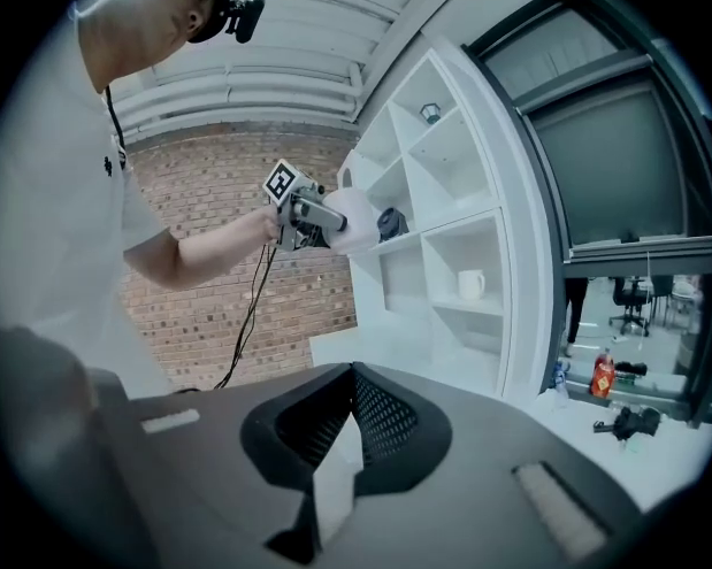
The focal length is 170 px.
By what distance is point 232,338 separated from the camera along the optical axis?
1.025 m

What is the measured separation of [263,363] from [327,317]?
580mm

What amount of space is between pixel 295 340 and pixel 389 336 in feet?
2.244

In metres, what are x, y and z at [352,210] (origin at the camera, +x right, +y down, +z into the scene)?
(-0.005, -0.107, 0.241)

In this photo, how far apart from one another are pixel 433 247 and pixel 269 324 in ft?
3.661

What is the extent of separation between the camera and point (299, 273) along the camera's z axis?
3.988 feet

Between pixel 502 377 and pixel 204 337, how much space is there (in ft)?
5.090

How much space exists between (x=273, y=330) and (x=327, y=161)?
141.6cm

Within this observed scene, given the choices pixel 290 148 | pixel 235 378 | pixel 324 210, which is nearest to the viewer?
pixel 324 210

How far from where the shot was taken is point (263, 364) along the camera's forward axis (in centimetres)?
110.6

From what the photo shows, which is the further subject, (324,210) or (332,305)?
(332,305)

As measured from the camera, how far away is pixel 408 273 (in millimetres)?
1069

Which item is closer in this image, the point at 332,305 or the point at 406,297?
the point at 406,297

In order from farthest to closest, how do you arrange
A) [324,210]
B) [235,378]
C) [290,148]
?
[290,148], [235,378], [324,210]

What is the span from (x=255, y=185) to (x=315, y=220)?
4.042ft

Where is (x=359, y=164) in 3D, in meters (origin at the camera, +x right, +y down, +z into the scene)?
(0.022, -0.733, 0.939)

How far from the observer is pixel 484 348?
60.1 centimetres

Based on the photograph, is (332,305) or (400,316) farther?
(332,305)

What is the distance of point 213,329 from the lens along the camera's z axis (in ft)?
3.185

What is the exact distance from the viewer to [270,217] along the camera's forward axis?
29.7 cm

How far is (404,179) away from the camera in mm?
772

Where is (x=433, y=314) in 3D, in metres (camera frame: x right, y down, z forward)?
(0.279, 0.109, 0.597)

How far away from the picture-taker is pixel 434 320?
1.966ft
